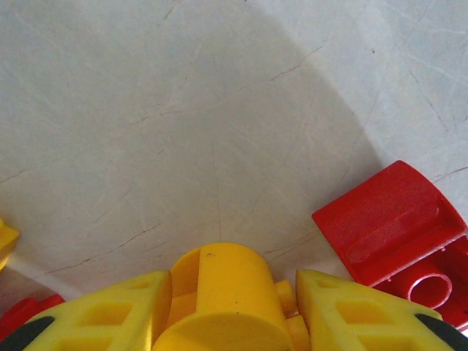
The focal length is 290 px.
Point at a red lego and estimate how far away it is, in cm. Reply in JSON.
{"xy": [395, 232], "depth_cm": 7.7}
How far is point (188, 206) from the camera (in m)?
0.092
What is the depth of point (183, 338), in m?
0.069
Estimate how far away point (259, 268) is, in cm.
8.9
